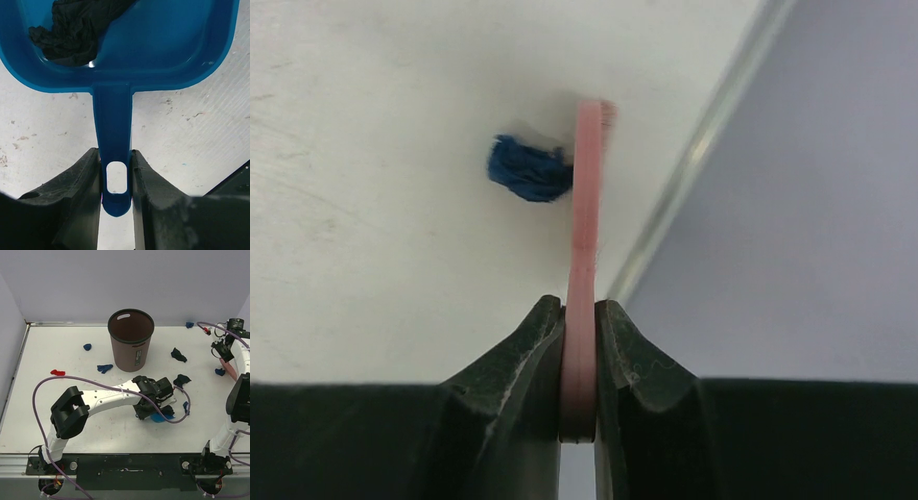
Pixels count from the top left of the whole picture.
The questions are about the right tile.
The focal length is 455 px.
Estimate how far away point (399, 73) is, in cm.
20.6
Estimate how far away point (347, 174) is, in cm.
21.8
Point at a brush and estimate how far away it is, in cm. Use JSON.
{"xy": [584, 208], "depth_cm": 14.2}
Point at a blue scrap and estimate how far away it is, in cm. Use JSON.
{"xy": [528, 170], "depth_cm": 23.3}
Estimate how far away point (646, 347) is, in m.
0.096
